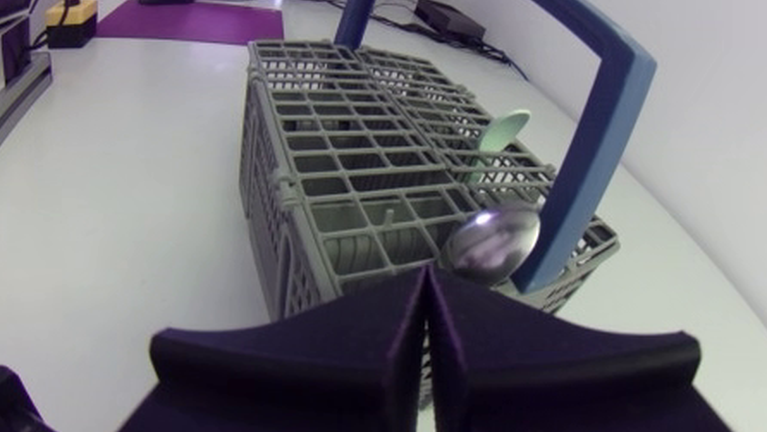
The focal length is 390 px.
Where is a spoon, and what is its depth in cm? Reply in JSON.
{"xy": [489, 241], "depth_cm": 10.9}
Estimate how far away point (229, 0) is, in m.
0.71
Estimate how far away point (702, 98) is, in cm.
51.4
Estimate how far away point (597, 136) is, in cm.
10.5
